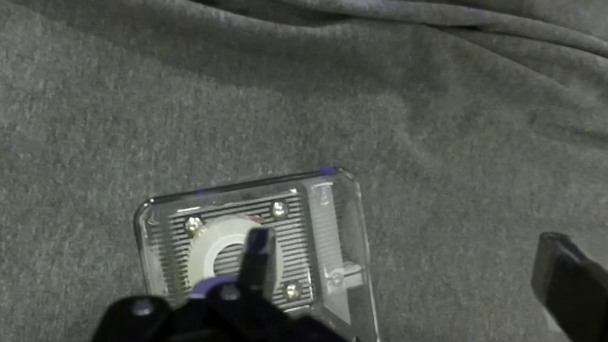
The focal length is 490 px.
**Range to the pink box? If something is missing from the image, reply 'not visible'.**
not visible

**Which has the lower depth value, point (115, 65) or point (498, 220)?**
point (115, 65)

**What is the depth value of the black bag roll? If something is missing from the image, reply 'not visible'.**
not visible

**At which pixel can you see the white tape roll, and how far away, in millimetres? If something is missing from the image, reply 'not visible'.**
(202, 255), 297 millimeters

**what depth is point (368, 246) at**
323 millimeters

